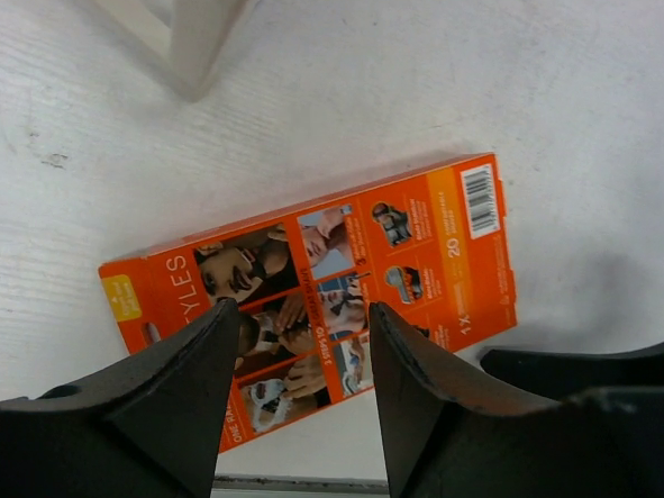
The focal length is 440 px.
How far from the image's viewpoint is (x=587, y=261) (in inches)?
11.61

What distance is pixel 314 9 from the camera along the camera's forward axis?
0.668 feet

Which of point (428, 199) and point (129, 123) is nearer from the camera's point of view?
point (129, 123)

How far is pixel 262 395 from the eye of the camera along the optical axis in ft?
0.657

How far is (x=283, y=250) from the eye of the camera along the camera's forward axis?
0.630 feet

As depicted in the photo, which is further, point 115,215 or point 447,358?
point 115,215

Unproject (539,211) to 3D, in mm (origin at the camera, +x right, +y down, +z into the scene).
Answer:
(127, -23, 273)

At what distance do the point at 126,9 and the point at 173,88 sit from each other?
3.4 centimetres

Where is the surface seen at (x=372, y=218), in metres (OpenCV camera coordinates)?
(0.018, -0.014, 0.204)

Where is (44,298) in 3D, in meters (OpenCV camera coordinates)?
(-0.123, 0.021, 0.183)

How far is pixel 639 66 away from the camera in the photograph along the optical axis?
281mm

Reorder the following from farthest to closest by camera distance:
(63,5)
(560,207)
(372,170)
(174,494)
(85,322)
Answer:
(560,207) > (372,170) > (85,322) > (63,5) > (174,494)

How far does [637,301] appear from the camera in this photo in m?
0.320

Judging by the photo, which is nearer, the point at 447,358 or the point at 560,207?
the point at 447,358

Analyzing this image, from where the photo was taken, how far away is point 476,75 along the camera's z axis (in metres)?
0.240

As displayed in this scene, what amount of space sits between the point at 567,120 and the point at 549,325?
13.0 cm

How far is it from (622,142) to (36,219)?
1.091 ft

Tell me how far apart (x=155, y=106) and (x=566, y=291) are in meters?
0.268

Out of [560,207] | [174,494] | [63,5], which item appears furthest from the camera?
[560,207]

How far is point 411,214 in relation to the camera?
211 mm

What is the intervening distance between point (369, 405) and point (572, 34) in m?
0.243

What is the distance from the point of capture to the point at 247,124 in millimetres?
202

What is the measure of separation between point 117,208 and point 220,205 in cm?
4.4
